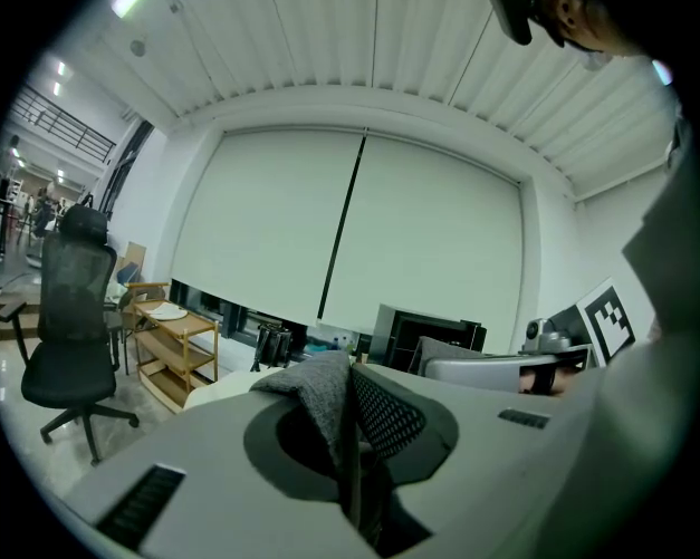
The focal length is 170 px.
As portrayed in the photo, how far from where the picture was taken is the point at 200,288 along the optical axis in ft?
4.099

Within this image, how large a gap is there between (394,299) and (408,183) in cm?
96.0

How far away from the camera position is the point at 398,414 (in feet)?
0.206

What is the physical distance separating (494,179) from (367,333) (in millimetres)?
1927

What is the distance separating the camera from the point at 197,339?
3.464ft

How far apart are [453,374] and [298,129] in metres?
2.073

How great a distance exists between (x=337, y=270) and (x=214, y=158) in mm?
1928

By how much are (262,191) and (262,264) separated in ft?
2.182

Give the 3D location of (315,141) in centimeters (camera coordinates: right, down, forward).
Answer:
(-32.3, -129.8, 130.4)

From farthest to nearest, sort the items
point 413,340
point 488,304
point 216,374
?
point 488,304
point 216,374
point 413,340

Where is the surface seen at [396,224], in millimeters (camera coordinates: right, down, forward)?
(358, -419, 1232)

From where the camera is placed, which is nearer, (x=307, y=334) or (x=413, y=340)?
(x=413, y=340)

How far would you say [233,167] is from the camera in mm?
1322

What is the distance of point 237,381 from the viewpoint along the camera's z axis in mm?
778

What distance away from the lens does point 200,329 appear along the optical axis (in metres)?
0.728

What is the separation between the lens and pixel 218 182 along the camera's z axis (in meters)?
1.318

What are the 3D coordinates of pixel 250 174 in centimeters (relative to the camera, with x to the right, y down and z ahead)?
(-93.3, -99.1, 130.5)

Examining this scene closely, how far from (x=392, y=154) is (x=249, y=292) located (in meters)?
1.694

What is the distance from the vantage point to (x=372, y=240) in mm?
1229

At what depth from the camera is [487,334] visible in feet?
3.795

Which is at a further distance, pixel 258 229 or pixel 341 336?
pixel 341 336

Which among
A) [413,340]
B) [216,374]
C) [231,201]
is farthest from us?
[231,201]

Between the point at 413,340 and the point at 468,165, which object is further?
the point at 468,165
